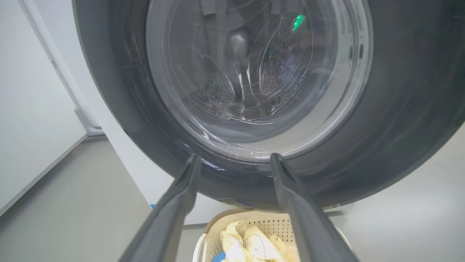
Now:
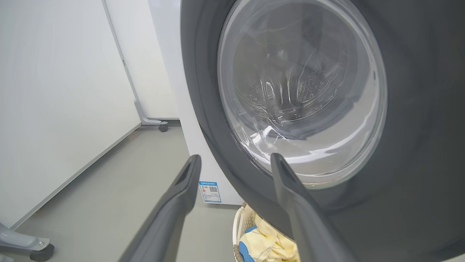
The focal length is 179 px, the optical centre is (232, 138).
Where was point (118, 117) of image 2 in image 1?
[55, 130]
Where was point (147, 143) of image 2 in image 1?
[97, 158]
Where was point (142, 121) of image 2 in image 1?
[88, 132]
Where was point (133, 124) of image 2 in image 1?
[78, 137]
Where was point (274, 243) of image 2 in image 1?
out of view
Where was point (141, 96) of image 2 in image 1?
[82, 102]
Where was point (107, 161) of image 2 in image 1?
[46, 186]
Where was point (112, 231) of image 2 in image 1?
out of view
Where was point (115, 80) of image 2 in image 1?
[44, 86]
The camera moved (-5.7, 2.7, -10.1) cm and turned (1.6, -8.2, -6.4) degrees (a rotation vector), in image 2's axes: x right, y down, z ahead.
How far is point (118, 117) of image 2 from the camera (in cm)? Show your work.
In image 1: (55, 130)
Lens distortion: too large to triangulate
Depth by eye ≈ 111.1 cm
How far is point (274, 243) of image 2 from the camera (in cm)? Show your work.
In image 1: out of view, so can't triangulate
Depth by eye ≈ 43.1 cm
